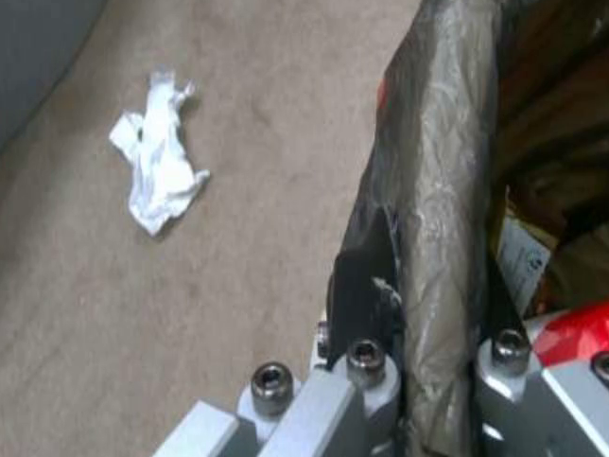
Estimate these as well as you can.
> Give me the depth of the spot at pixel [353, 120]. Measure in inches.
Approximately 25.5 in.
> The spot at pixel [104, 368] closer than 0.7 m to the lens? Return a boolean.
True
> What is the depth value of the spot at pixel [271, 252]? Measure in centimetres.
Approximately 57.0 cm.
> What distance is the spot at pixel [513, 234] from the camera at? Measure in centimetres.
Approximately 27.9 cm.
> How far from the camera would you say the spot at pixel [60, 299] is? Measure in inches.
Approximately 23.0 in.
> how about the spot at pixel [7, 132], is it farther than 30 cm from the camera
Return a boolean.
True
